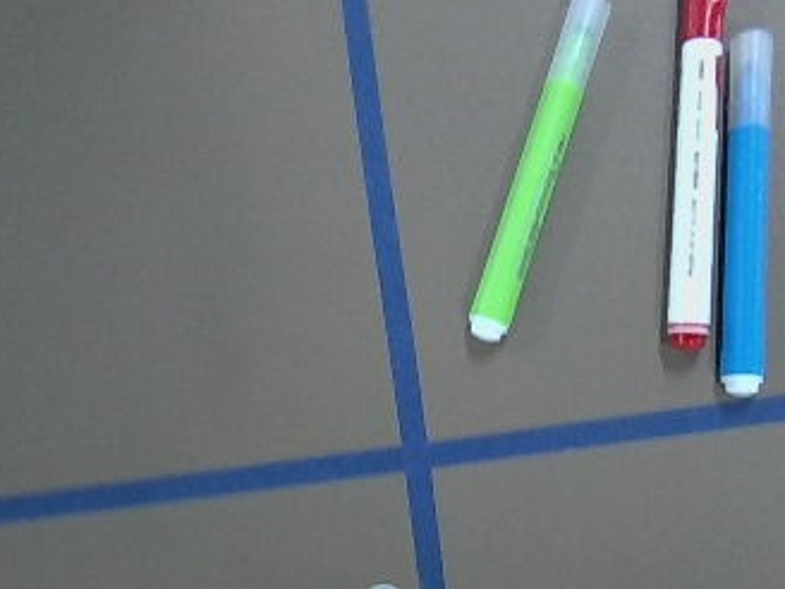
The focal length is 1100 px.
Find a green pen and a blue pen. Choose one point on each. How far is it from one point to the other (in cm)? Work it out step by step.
Green pen: at (510, 257), depth ~ 41.2 cm
Blue pen: at (745, 305), depth ~ 40.7 cm
Difference in the image plane ~ 8.8 cm
Depth difference = 41.2 - 40.7 = 0.5 cm
Total distance = sqrt(difference in the image plane**2 + depth difference**2) = sqrt(8.8**2 + 0.5**2) = 8.8 cm
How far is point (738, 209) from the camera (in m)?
0.41
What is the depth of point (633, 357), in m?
0.42
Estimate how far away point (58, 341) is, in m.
0.43
